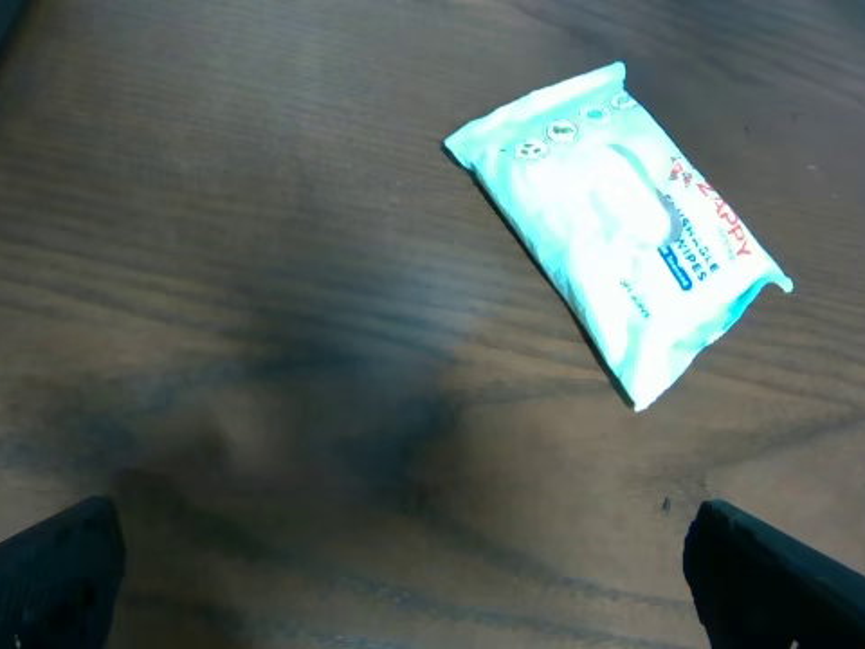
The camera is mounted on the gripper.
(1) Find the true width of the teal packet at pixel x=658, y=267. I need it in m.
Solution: 0.064
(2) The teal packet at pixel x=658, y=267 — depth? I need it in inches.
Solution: 8.0
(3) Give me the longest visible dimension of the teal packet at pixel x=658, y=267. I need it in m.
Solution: 0.121
